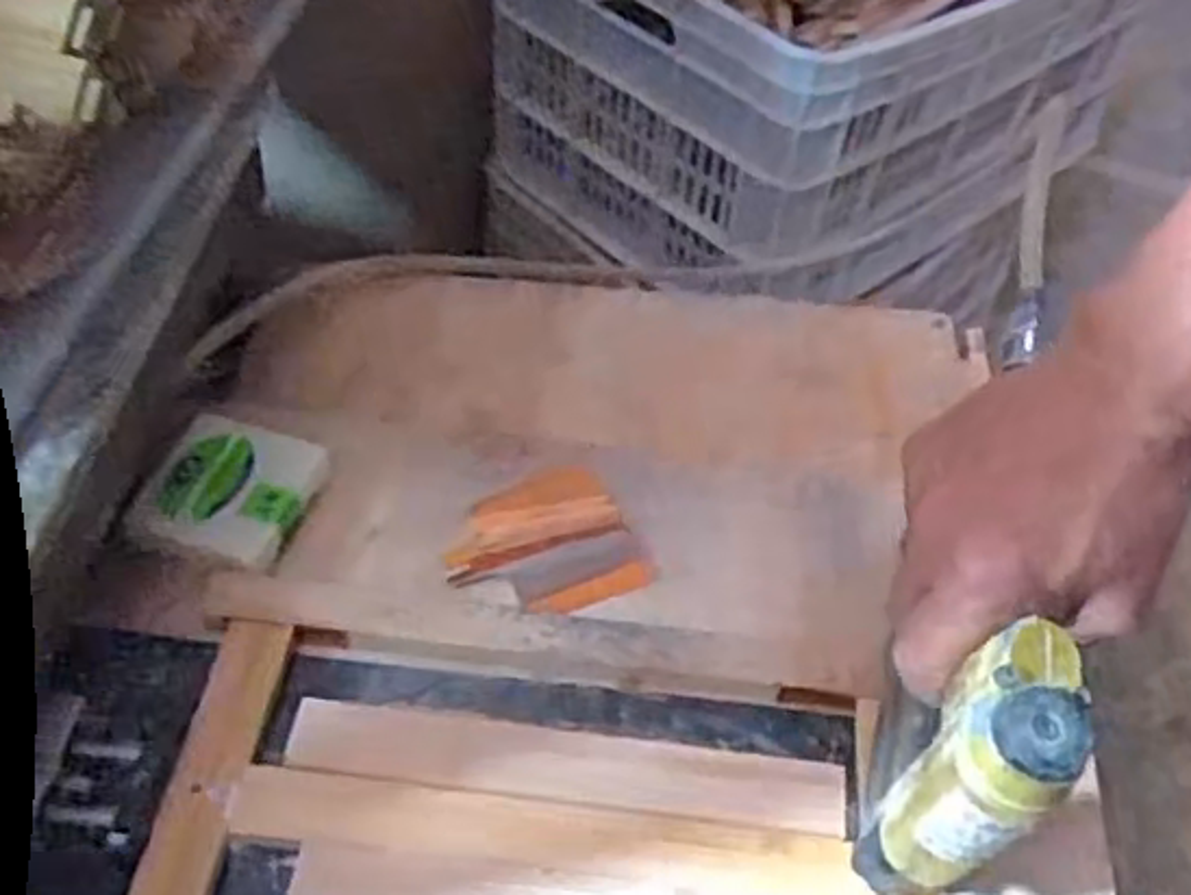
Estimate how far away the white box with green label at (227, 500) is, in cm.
59.9
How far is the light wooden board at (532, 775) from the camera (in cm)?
51.4
